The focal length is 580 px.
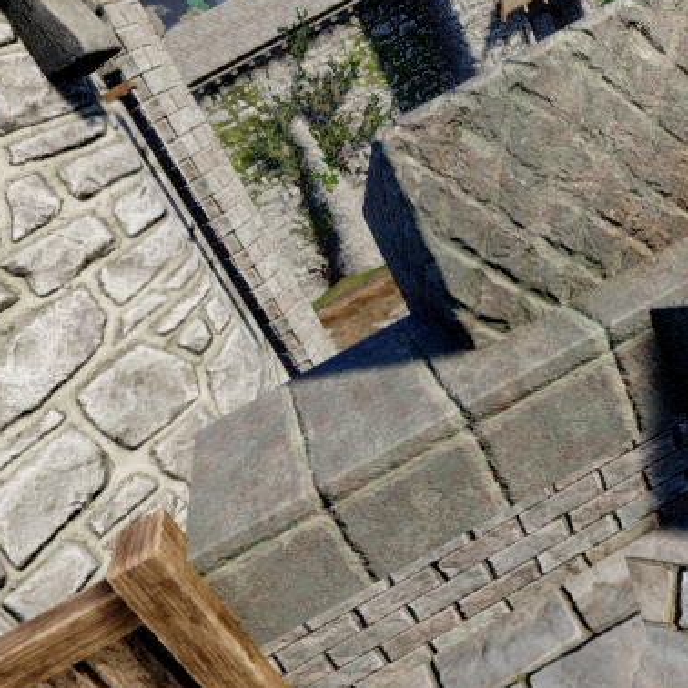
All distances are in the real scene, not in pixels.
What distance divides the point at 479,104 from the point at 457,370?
1.03 meters

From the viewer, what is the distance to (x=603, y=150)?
220cm

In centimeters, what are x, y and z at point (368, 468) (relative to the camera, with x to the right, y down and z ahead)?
(9, 45, 221)

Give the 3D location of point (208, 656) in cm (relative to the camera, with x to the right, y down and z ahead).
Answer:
(-50, 113, 223)

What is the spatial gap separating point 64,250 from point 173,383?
1414 mm

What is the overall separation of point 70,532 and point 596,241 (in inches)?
159

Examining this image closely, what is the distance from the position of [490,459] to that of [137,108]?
224 inches

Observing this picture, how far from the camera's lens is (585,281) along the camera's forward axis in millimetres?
2404

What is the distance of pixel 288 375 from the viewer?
25.5 feet

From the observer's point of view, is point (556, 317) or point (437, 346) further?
point (437, 346)

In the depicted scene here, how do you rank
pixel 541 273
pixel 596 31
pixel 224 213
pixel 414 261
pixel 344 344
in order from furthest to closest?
pixel 344 344, pixel 224 213, pixel 414 261, pixel 541 273, pixel 596 31

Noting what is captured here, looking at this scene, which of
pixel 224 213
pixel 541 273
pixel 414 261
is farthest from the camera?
pixel 224 213

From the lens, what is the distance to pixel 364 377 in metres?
2.70

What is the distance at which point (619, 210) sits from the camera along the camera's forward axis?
7.58ft

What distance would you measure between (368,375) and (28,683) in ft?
5.65

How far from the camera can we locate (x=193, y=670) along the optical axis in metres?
2.24

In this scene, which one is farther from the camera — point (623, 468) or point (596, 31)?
point (623, 468)

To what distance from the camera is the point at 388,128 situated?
205 cm

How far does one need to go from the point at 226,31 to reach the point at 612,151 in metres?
31.5

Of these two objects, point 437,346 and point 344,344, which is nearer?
point 437,346

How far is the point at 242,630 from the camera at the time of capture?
2.37 meters

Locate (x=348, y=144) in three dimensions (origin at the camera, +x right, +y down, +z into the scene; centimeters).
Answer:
(28, -1153, 3255)

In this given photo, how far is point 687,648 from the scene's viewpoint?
2203mm
